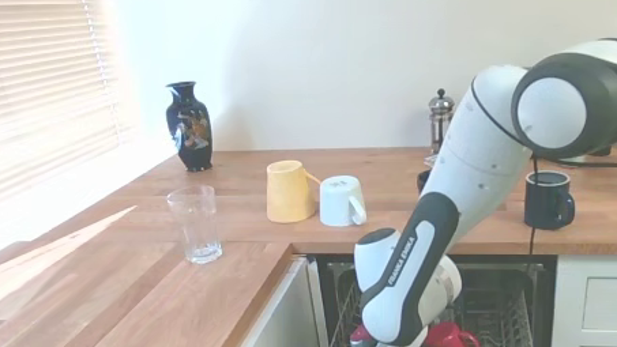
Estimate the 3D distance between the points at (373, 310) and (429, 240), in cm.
14.3
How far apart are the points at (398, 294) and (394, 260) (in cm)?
4.8
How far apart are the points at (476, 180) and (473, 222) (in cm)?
5.9
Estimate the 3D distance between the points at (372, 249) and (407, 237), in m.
0.150
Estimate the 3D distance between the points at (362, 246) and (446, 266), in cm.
13.4
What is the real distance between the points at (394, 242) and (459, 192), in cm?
20.7
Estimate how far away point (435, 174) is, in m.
0.707
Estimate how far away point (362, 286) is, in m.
0.882
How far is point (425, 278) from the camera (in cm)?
71.7
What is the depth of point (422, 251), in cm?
70.7
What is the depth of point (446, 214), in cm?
68.0
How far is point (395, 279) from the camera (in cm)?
73.8
